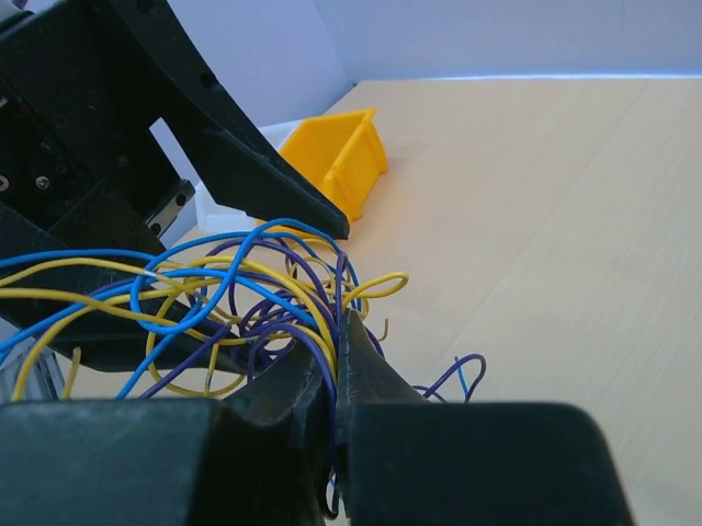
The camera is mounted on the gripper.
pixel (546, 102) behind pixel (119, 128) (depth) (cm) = 37.7
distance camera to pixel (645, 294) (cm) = 32.1
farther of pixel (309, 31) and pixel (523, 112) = pixel (309, 31)
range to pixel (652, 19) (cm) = 45.9
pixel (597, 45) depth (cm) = 51.7
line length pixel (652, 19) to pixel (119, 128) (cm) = 54.7
